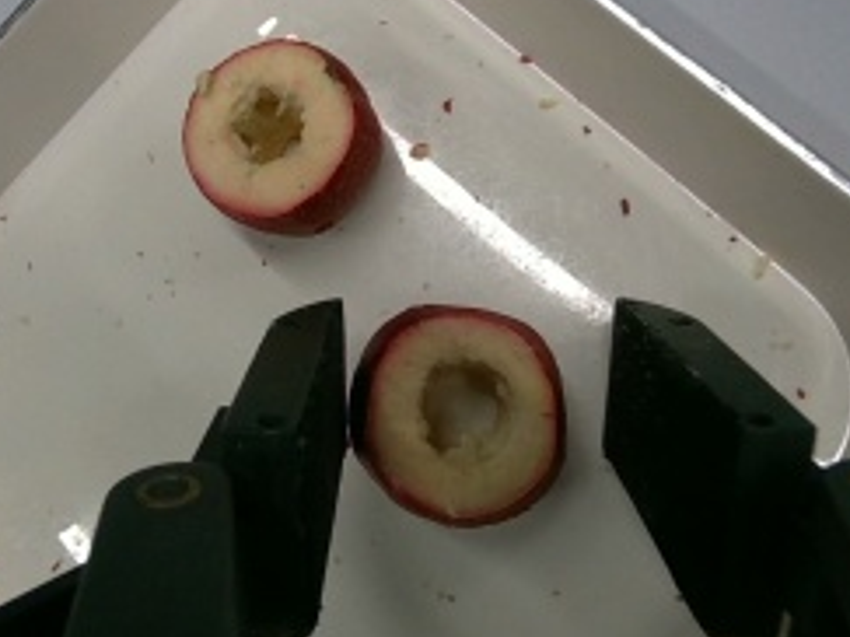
1. How wide must the gripper open to fit around the fruit slice located at (281,131)?
(A) 0.060 m
(B) 0.029 m
B
2. Pick the farther one: the fruit slice located at (281,131) or the tray located at (8,323).
(A) the tray
(B) the fruit slice
A
